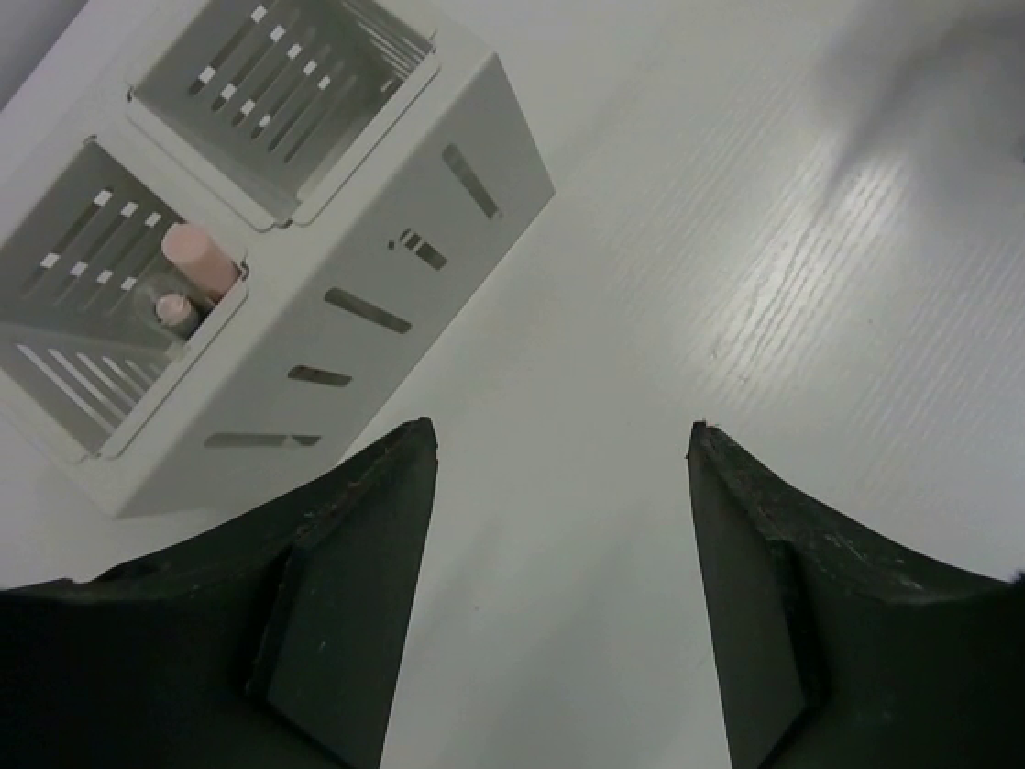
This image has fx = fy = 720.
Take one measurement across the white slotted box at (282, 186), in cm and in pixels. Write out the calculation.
True size ≈ 18.3 cm
Endpoints: (59, 462), (428, 7)
Size in the image = √((428 - 59)² + (462 - 7)²) = 586 px
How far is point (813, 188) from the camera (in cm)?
33.7
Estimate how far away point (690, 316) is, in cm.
33.5
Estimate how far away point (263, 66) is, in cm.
27.2
